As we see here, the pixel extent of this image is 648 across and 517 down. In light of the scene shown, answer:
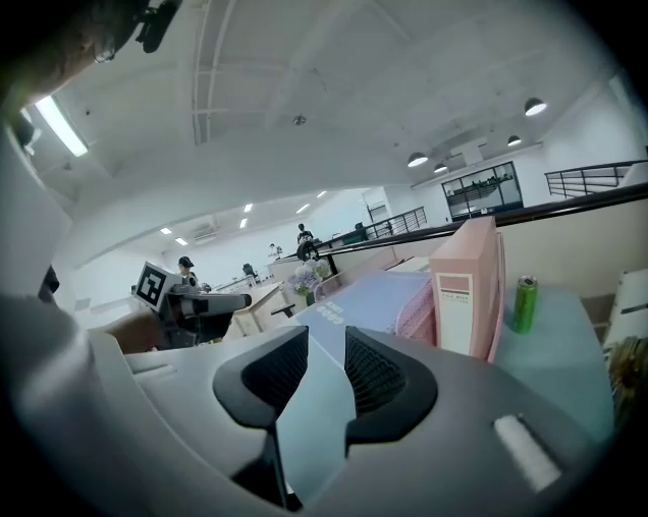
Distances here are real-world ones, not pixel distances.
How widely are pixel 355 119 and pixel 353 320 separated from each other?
3.77m

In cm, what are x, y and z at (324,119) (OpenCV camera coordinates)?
(0.4, -269.8, 233.7)

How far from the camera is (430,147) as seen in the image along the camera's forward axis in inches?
142.12

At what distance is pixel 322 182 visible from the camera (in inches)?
120.78

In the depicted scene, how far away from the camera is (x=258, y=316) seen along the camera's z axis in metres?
1.36

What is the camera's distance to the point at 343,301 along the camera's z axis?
0.32 m

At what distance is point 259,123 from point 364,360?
3.28 m

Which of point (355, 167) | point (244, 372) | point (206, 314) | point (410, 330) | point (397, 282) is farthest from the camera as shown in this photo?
point (355, 167)

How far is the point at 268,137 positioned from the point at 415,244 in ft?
10.10

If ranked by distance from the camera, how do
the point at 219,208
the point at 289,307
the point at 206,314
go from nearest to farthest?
the point at 206,314 → the point at 289,307 → the point at 219,208

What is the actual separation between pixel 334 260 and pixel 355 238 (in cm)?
258.1

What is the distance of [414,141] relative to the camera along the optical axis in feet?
11.03

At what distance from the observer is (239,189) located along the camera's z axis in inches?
87.84

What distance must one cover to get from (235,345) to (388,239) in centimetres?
82.4

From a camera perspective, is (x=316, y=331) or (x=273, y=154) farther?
(x=273, y=154)

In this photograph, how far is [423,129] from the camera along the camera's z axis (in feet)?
9.39

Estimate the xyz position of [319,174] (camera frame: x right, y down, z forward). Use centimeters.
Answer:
(-10.0, -178.0, 298.6)

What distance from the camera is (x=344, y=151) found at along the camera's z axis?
3.19 m

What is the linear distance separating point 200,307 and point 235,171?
9.109ft

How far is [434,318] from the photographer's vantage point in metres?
0.18

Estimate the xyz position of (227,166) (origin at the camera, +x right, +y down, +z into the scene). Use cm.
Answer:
(-159.9, -150.9, 204.7)

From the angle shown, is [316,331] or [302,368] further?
[316,331]

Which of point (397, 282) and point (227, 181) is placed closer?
point (397, 282)
